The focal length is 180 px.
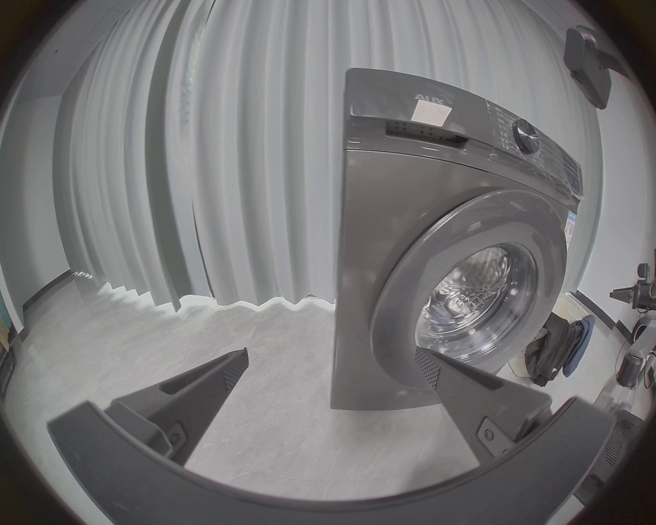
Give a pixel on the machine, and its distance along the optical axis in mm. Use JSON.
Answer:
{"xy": [451, 259], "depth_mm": 236}

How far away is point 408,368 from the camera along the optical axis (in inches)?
13.08

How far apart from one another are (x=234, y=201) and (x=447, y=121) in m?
0.848

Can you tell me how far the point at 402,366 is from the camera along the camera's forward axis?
325mm

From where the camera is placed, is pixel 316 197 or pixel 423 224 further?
pixel 316 197

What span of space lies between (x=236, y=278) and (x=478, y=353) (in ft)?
3.541

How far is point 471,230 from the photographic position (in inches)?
8.51

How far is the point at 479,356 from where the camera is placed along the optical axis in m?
0.322

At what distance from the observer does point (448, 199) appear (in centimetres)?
21.5

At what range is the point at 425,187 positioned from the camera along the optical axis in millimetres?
213

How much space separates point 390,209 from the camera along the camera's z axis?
231 millimetres

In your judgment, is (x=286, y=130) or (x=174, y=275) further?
(x=174, y=275)

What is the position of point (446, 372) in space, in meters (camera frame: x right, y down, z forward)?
(0.055, 0.051, 0.065)

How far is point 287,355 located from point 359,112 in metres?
0.822

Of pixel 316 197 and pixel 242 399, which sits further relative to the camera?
pixel 316 197

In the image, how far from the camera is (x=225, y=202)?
29.97 inches

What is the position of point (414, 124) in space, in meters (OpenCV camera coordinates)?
(0.109, -0.170, 0.172)

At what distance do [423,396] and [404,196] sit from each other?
1.929ft
